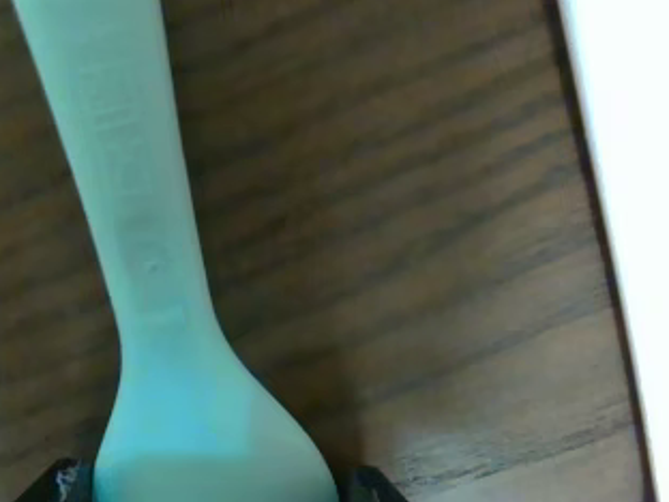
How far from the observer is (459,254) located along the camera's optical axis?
0.312 feet

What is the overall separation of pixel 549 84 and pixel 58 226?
64 mm

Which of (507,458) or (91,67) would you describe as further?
(507,458)

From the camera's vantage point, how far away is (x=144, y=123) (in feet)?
0.271

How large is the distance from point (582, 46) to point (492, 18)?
0.011 meters

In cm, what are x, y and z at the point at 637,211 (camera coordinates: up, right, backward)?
(0.5, 3.8, -9.6)

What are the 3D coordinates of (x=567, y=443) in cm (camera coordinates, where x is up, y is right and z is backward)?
(-2.7, 3.2, -10.3)

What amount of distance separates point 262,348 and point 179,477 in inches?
0.79

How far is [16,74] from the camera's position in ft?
0.267

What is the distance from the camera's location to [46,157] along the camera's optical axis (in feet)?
0.275

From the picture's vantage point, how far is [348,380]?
0.096 meters

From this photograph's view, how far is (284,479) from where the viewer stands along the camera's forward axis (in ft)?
0.295

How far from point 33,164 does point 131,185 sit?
13mm

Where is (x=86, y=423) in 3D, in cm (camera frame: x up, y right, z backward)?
(-2.4, -3.4, -9.1)

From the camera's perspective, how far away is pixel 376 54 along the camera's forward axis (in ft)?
0.290

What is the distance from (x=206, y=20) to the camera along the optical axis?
84mm

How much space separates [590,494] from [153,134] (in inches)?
3.11

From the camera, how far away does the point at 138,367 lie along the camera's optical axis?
0.288 ft
